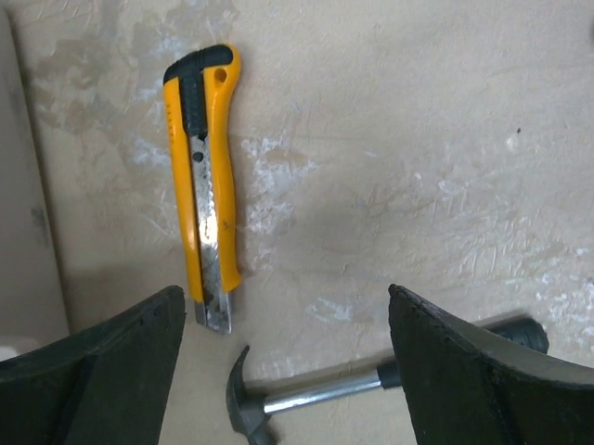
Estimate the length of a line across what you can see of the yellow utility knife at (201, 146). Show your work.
True size ≈ 13.9 cm
Edges: (201, 49), (201, 324)
Size in pixels = 324 - 49 = 275 px
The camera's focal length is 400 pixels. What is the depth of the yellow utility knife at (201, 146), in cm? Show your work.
Depth = focal length × true size / size in pixels = 400 × 13.9 / 275 = 20.2 cm
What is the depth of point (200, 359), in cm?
23.3
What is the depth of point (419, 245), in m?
0.201
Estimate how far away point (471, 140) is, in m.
0.189
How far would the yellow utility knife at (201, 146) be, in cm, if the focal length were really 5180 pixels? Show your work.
Depth = focal length × true size / size in pixels = 5180 × 13.9 / 275 = 261.8 cm
